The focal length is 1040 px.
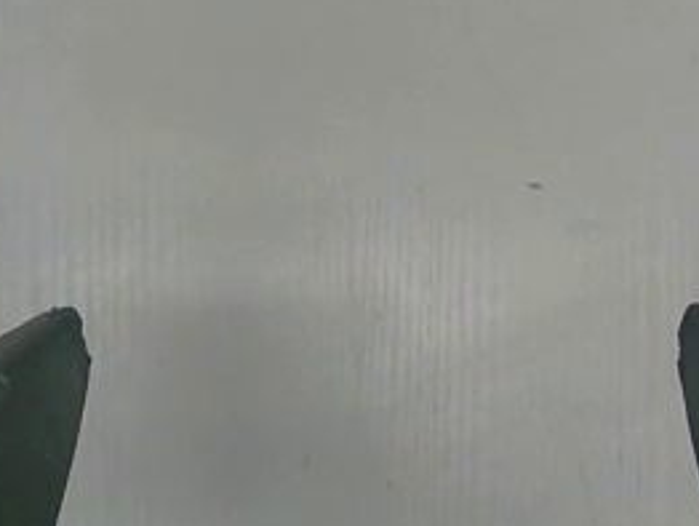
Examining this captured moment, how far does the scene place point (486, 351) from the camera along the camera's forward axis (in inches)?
13.71

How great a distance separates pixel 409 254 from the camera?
34.7 centimetres

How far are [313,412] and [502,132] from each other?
0.372ft

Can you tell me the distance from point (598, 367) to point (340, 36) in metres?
0.142

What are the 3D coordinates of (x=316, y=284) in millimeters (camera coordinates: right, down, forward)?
(-11, 7, 344)

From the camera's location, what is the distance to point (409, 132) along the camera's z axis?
1.146 feet

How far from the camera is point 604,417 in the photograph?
0.351m

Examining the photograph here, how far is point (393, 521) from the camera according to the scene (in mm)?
342

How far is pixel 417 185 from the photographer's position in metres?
0.349

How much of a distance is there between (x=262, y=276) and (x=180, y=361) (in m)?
0.038

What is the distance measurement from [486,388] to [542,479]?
1.40 inches

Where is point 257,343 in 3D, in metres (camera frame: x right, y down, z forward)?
(-0.029, 0.026, 0.341)

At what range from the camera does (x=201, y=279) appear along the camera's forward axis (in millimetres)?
340

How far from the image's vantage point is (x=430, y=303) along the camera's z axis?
1.139 feet

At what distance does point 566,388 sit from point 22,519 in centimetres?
25.0

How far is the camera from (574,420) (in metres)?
0.350

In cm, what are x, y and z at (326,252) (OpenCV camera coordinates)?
(-0.7, -0.4, 34.4)

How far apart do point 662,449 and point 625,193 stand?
0.088 m
